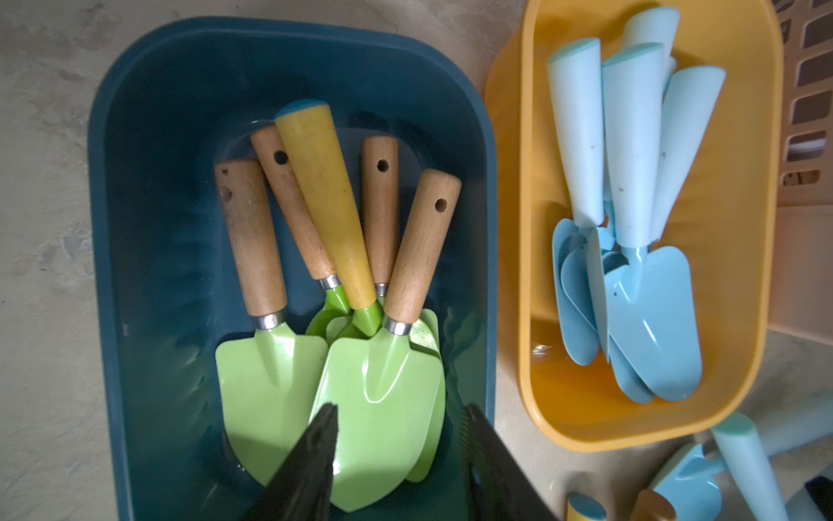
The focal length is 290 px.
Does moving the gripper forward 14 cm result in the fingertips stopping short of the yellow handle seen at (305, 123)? No
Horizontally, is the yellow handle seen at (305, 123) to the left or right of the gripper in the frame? left
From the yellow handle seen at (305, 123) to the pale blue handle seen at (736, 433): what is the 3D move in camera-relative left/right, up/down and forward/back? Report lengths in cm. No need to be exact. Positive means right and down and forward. (+29, +18, +9)
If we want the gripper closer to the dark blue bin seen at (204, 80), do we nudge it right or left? left
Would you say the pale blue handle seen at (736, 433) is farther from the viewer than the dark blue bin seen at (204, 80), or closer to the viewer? farther
